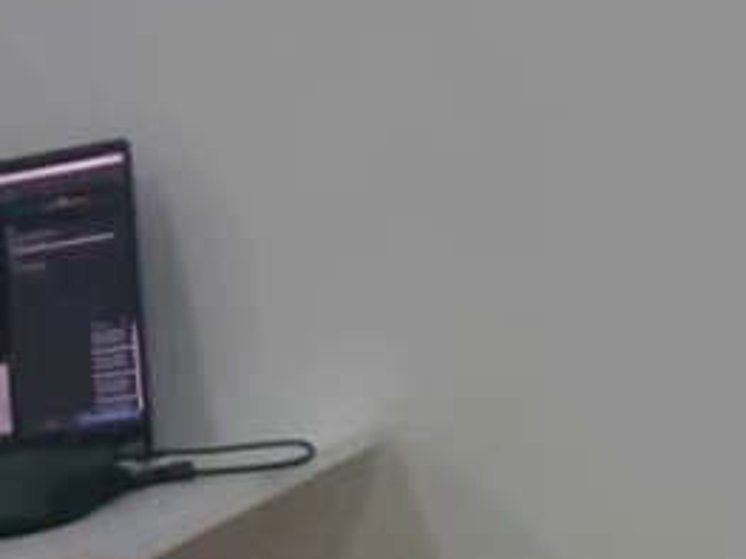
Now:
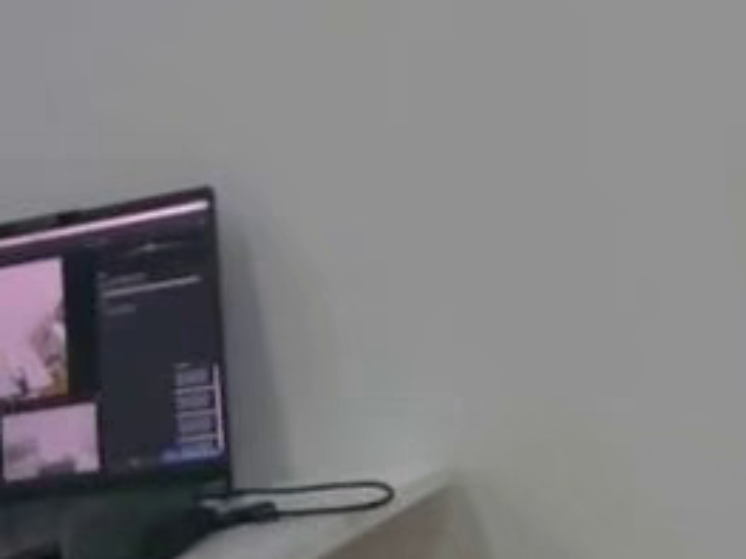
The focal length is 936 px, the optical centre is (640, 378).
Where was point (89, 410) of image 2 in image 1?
[0, 371]
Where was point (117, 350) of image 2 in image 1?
[30, 309]
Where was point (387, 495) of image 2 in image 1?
[308, 452]
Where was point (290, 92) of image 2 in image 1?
[209, 41]
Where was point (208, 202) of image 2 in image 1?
[123, 155]
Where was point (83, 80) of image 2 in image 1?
out of view
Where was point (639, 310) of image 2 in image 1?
[569, 268]
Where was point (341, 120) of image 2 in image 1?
[262, 71]
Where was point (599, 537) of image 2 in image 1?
[531, 496]
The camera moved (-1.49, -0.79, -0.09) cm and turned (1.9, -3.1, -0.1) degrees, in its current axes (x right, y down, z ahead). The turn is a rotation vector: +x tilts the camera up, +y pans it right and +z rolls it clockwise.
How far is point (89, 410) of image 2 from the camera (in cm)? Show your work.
In image 1: (0, 371)
Lens distortion: too large to triangulate
Estimated depth ≈ 79.8 cm
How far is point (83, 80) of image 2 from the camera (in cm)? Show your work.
In image 1: out of view, so can't triangulate
Estimated depth ≈ 83.9 cm
